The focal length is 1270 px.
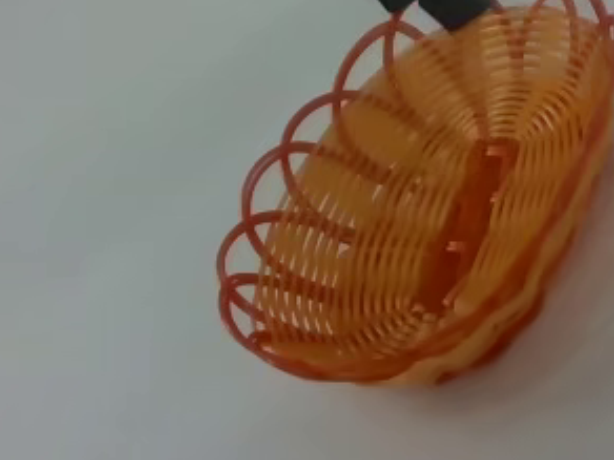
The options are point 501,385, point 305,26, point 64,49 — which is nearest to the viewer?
point 501,385

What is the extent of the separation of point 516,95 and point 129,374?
179mm

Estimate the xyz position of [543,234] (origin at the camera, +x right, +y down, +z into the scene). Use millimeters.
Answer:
(73, 1, 387)

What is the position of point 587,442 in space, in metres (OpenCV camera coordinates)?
(0.079, 0.060, 0.355)

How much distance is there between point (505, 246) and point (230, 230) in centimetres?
15.1

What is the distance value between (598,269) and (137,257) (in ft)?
0.701

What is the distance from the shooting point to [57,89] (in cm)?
68.0

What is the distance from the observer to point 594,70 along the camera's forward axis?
410 mm

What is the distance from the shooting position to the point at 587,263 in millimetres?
398

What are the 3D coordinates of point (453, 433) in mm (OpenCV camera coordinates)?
(44, 61, 382)

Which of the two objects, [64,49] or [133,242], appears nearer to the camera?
[133,242]

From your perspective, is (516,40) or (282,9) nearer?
(516,40)

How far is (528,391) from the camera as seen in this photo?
378 mm

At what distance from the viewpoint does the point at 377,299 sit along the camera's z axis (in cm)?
41.5

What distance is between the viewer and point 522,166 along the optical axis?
41.8 cm

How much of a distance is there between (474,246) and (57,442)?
0.177 meters

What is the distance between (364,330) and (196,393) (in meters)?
0.082

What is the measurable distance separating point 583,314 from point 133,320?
0.195m

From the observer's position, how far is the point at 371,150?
448mm

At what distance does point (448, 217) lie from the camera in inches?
16.74

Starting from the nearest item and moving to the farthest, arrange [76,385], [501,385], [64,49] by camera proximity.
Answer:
[501,385] < [76,385] < [64,49]

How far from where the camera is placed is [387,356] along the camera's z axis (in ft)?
1.265

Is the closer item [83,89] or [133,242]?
[133,242]
